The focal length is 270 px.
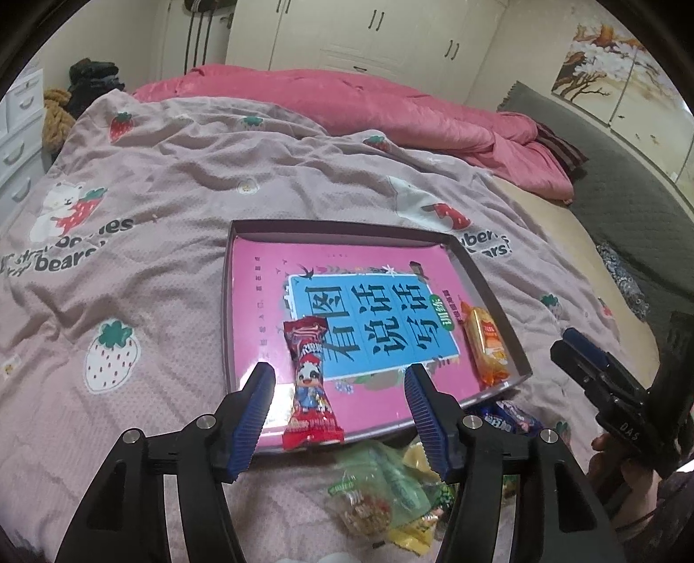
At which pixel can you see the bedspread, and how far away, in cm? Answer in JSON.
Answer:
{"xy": [171, 181], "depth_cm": 29.2}

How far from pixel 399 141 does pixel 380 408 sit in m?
0.673

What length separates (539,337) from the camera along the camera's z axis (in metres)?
0.325

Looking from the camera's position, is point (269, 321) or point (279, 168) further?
point (279, 168)

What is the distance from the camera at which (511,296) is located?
0.358 m

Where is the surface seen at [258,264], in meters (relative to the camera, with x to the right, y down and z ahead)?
(-0.091, -0.018, 0.269)

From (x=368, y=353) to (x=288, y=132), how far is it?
0.447m

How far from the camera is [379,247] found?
34.6cm

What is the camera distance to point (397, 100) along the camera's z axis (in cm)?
69.2

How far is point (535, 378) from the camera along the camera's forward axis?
0.261 metres

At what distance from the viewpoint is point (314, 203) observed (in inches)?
13.90

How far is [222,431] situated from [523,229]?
0.656m

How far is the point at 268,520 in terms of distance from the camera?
12.5 cm

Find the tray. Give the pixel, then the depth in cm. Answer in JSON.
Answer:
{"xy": [339, 228], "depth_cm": 31.8}

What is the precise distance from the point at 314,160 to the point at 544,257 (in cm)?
48.9

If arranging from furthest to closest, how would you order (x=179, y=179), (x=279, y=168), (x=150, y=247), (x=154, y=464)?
1. (x=279, y=168)
2. (x=179, y=179)
3. (x=150, y=247)
4. (x=154, y=464)

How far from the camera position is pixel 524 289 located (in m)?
0.373

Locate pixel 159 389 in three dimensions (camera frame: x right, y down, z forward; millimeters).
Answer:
(-145, 81, 161)

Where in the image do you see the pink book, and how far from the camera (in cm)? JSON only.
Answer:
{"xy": [260, 278], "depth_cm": 25.9}

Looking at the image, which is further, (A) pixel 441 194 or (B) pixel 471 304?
(A) pixel 441 194
